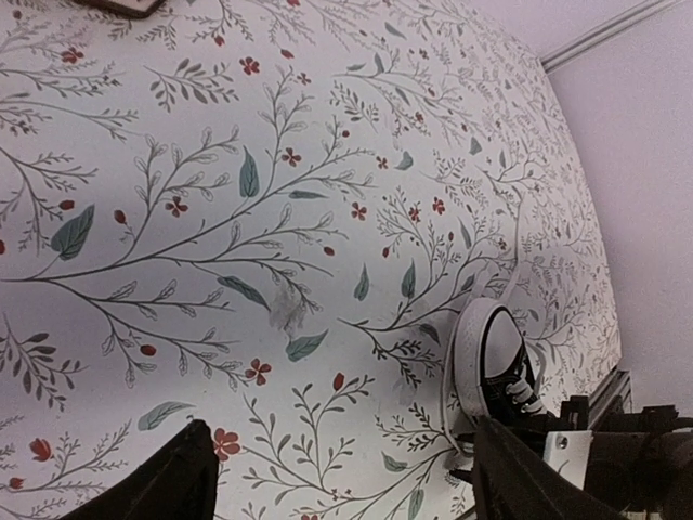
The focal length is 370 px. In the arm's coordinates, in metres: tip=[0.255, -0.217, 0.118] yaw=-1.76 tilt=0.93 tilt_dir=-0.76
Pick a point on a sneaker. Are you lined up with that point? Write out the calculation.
Sneaker: at (494, 374)
Going straight down, the gripper lands at: (223, 400)
Gap right in the picture ≈ 0.193 m
Gap up in the picture ≈ 0.009 m
Picture right, in the arm's axes = (cos(yaw), sin(yaw)) = (cos(-1.76), sin(-1.76)) = (-0.188, -0.982)
Picture up, in the arm's axes = (-sin(yaw), cos(yaw)) = (0.982, -0.188)
Move = gap right * picture right + gap up * picture up = 0.193 * (-0.188, -0.982) + 0.009 * (0.982, -0.188) = (-0.027, -0.191) m
New position = tip + move = (0.255, -0.217) + (-0.027, -0.191) = (0.228, -0.408) m
Length of the move = sqrt((-0.027)^2 + (-0.191)^2) = 0.193 m
Lined up (within 0.02 m)? 0.193 >= 0.02, so no
